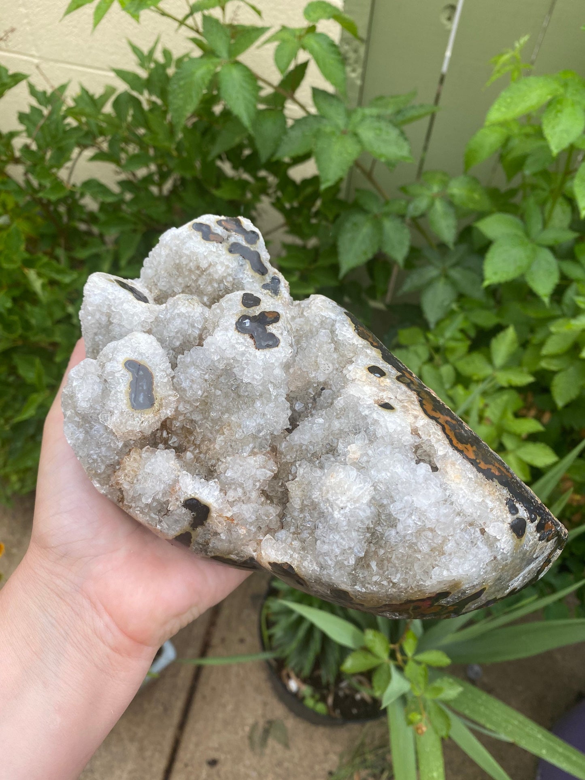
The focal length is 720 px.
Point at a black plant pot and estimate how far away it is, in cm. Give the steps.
Pixel: (294, 698)
Endpoints: (258, 619), (338, 725)
Size in the image = √((338 - 258)² + (725 - 619)²) = 133 px
Real size ≈ 16.3 cm
Depth = focal length · real size / size in the image = 720 · 16.3 / 133 = 88.2 cm
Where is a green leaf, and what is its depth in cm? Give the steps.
Pixel: (330, 625)
Endpoints: (281, 599), (362, 642)
Size in the image = √((362 - 281)² + (642 - 599)²) = 92 px
Real size ≈ 9.2 cm
Depth = focal length · real size / size in the image = 720 · 9.2 / 92 = 72.0 cm
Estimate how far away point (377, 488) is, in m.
0.516
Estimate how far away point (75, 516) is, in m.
0.630
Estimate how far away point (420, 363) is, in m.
0.790
